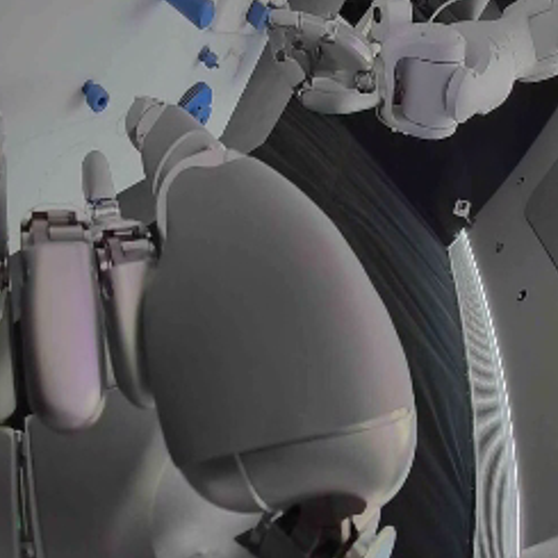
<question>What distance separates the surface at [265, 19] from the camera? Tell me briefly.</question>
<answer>27.2 centimetres.</answer>
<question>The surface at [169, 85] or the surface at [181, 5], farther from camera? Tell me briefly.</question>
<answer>The surface at [169, 85], by depth.</answer>
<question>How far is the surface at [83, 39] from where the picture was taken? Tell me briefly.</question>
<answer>Estimated at 11.2 centimetres.</answer>
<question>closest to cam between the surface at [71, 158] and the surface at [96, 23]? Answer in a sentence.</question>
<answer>The nearer one is the surface at [96, 23].</answer>
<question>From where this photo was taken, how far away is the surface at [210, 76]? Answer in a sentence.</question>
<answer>That's 29.6 centimetres.</answer>
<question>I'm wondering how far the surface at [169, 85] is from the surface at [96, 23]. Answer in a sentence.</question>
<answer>That's roughly 12.8 centimetres.</answer>
